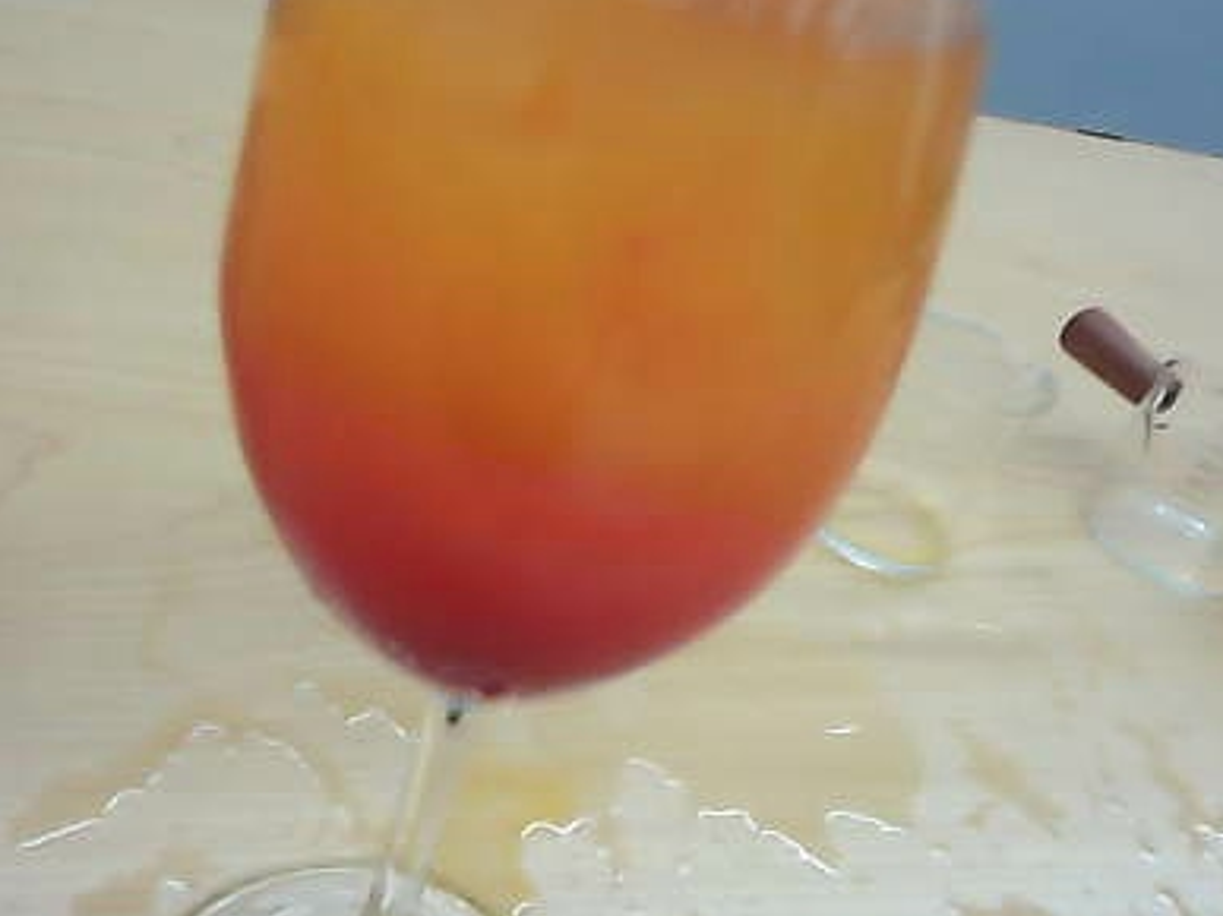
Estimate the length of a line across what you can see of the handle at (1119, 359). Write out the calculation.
Real size ≈ 3.9 cm
Edges: (1071, 317), (1151, 388)
Size in pixels = √((1151 − 1071)² + (388 − 317)²) = 107 px
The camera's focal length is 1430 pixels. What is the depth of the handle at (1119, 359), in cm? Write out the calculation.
Distance = focal length × real size / size in pixels = 1430 × 3.9 / 107 = 52.1 cm
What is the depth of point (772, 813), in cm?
32.4
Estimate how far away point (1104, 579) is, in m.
0.45
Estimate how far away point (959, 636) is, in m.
0.40
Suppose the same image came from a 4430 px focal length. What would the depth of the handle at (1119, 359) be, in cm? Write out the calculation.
Distance = focal length × real size / size in pixels = 4430 × 3.9 / 107 = 161.5 cm
